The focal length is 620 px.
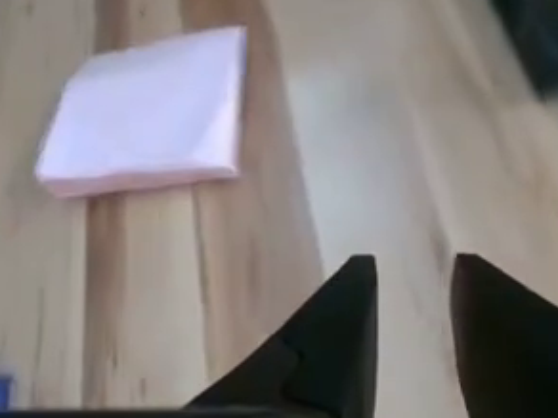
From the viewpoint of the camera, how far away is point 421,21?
25.5 centimetres

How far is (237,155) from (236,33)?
0.197ft

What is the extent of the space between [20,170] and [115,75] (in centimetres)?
5.7

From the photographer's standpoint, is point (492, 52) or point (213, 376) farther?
point (492, 52)

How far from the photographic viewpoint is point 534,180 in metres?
0.21

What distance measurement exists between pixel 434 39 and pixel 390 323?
12.1cm

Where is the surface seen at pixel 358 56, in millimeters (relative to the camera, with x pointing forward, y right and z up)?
(256, 34, 64)

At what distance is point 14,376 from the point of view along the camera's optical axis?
0.754 ft

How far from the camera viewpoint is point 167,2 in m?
0.30

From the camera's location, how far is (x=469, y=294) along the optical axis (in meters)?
0.09

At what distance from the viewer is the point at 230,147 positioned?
9.70 inches

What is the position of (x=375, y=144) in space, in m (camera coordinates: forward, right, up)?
(0.233, 0.037, 0.025)

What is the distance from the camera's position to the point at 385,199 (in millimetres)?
221

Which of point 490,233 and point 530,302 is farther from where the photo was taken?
point 490,233

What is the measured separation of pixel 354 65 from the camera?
10.00 inches

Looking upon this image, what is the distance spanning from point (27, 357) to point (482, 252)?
16.2cm

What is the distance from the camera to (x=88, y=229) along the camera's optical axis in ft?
0.83

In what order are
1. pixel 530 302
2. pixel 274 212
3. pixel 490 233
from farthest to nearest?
pixel 274 212 > pixel 490 233 > pixel 530 302

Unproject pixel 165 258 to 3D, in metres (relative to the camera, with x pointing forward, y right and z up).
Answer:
(0.236, -0.040, -0.018)

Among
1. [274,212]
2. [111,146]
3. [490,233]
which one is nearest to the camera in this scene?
[490,233]

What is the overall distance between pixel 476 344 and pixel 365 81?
0.18 meters

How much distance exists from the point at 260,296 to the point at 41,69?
0.552 feet

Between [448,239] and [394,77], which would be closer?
[448,239]
